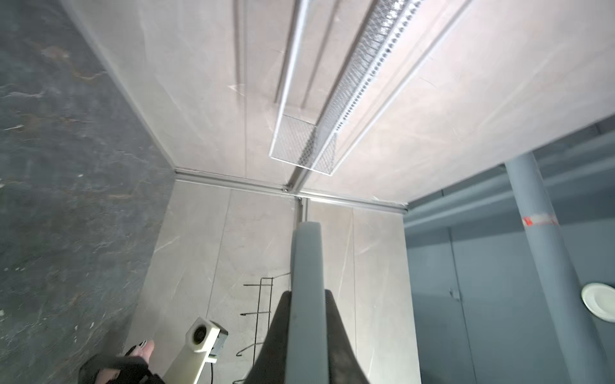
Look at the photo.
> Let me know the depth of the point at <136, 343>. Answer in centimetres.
60.6 cm
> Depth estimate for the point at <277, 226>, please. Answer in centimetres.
82.3 cm
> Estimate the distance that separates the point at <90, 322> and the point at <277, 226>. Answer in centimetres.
51.9 cm
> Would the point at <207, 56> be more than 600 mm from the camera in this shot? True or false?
false
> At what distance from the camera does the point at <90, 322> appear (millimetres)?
416 mm
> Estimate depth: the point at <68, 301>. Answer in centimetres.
35.5 cm
